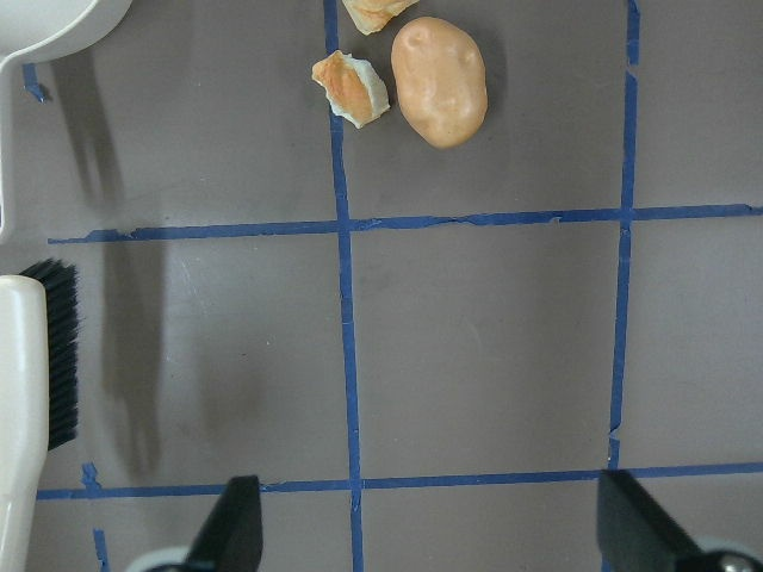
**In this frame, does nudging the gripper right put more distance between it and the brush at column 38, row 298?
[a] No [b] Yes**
[b]

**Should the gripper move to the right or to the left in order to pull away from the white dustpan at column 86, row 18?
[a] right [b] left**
[a]

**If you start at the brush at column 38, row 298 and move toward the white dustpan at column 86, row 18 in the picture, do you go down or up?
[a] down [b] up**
[b]

